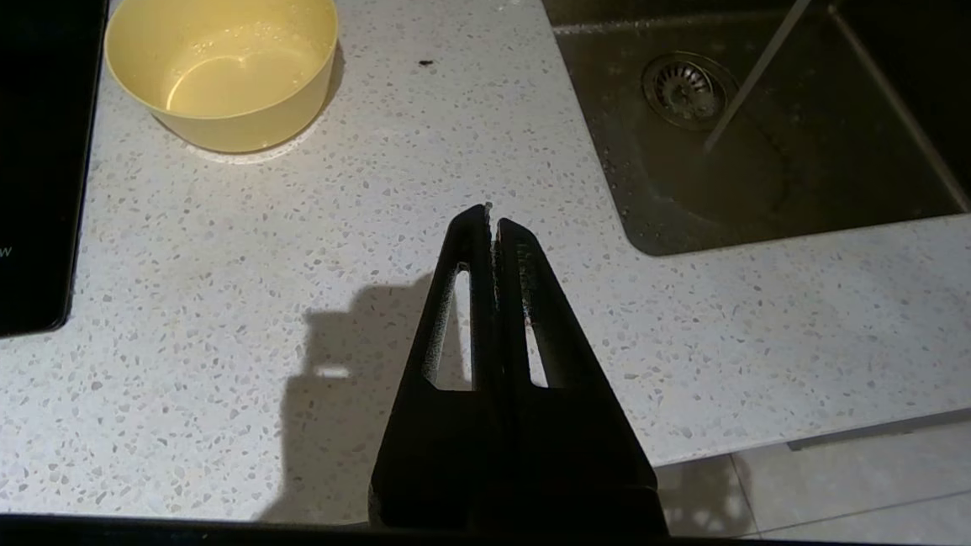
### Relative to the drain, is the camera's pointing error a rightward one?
no

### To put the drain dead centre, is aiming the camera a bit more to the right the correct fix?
yes

